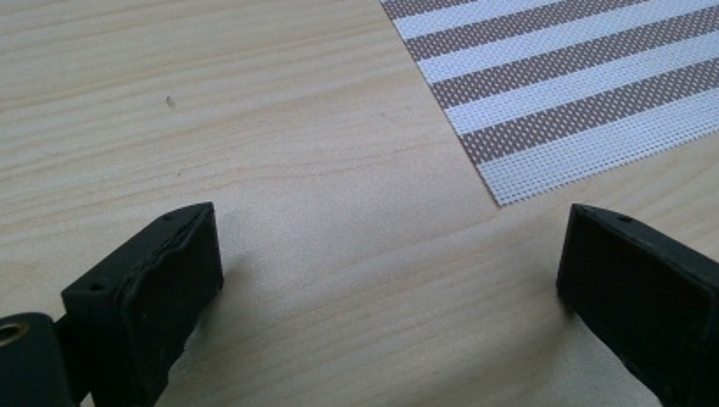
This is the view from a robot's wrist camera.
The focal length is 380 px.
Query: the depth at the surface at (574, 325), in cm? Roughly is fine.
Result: Somewhere near 9 cm.
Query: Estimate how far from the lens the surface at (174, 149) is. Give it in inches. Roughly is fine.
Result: 5 in from the camera.
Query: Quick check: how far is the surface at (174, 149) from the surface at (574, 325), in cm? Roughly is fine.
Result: approx 12 cm
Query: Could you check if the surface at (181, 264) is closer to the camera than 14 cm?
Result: Yes
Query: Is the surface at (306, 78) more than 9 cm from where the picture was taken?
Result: Yes
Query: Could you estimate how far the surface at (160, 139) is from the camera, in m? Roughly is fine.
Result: Somewhere near 0.12 m.
